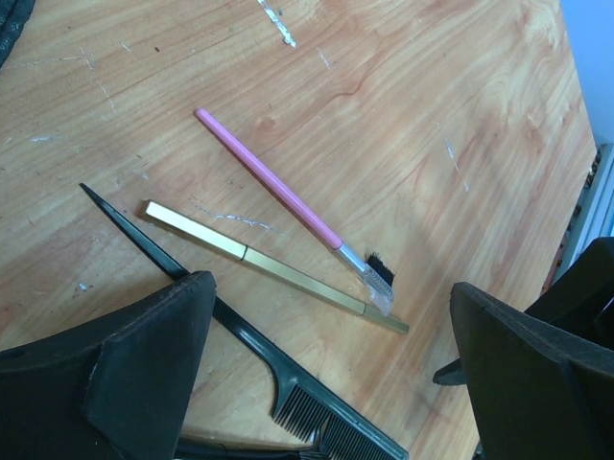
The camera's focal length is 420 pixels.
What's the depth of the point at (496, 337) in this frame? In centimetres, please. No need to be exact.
10 centimetres.
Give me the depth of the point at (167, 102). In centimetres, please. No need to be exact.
15 centimetres.
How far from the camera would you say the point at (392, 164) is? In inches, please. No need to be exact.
9 inches.
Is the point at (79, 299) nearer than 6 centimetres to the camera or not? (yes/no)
No.
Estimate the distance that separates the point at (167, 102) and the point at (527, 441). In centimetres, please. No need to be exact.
15 centimetres.
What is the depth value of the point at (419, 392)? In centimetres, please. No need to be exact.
24 centimetres.
